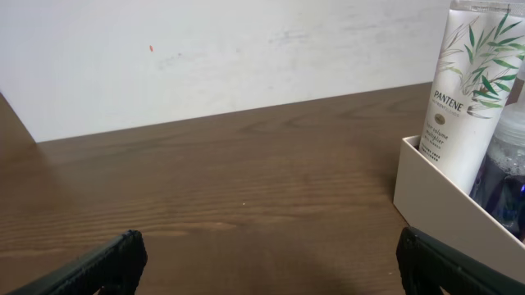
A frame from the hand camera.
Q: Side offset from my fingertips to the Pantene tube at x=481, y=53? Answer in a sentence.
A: My estimate is 0.152 metres right.
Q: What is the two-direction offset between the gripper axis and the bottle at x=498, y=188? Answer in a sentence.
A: You'd move 0.197 metres right and 0.056 metres down.
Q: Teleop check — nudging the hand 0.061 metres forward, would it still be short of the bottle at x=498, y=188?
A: Yep
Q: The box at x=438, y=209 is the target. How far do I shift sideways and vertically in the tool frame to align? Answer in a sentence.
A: You'd move 0.152 metres right and 0.077 metres down.
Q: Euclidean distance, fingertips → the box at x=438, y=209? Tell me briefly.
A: Approximately 0.205 metres.
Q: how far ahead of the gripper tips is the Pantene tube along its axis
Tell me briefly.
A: Looks like 0.123 metres.
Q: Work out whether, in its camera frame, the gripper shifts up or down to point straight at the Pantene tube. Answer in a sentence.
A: Move the hand up.
